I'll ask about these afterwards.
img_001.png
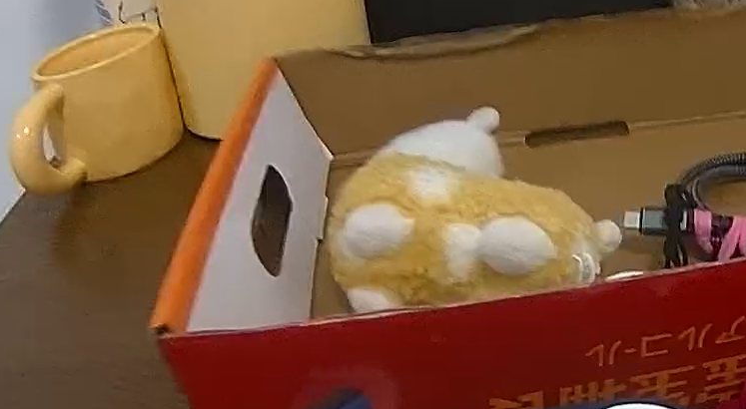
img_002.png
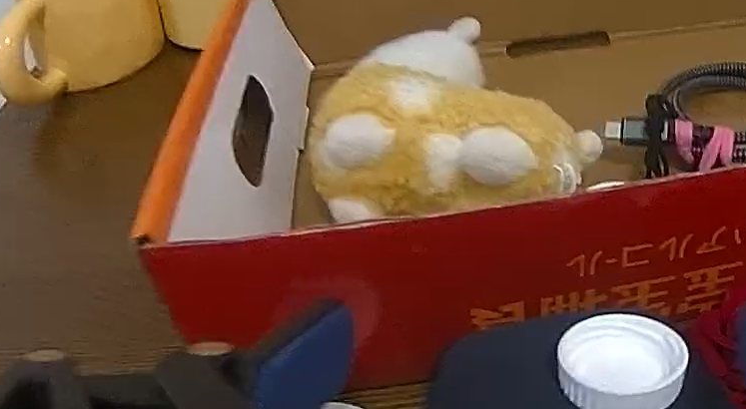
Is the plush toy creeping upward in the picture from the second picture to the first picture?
no

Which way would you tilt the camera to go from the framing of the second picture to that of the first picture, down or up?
up

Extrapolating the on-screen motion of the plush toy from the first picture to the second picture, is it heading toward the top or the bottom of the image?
the top

